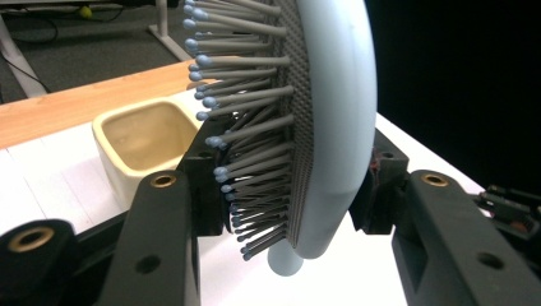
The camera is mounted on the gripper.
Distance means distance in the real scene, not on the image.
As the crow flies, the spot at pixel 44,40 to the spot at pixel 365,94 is 1.977 m.
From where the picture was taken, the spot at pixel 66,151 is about 0.328 m away.
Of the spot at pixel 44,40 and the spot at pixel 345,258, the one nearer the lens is the spot at pixel 345,258.
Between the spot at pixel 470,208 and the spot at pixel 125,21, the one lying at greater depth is the spot at pixel 125,21.
